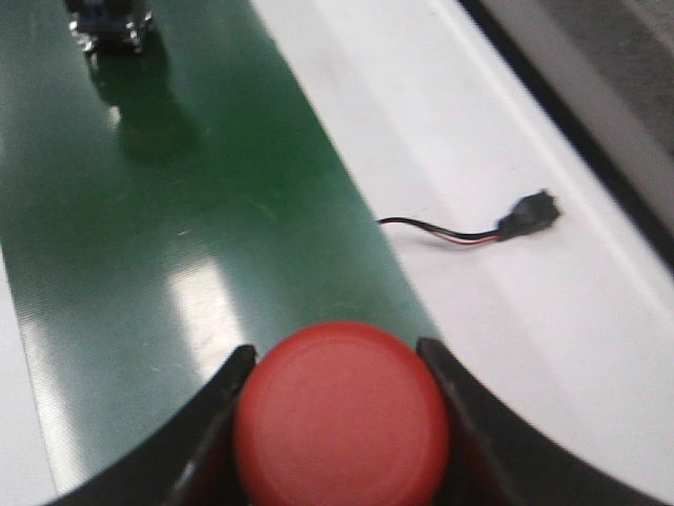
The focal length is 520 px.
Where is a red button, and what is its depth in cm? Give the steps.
Position in the image: (340, 422)
Edges: (236, 413), (445, 413)
Size in the image = 445 - 236 = 209 px
Actual size ≈ 3.6 cm
Distance from the camera = focal length × actual size / size in the image = 520 × 3.6 / 209 = 9.0 cm
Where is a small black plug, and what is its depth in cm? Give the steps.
Position in the image: (534, 213)
Edges: (497, 227), (554, 204)
Size in the image = √((554 - 497)² + (227 - 204)²) = 61 px
Actual size ≈ 3.7 cm
Distance from the camera = focal length × actual size / size in the image = 520 × 3.7 / 61 = 31.5 cm
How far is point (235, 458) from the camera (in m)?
0.088
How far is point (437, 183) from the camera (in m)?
0.325
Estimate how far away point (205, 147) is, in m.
0.243
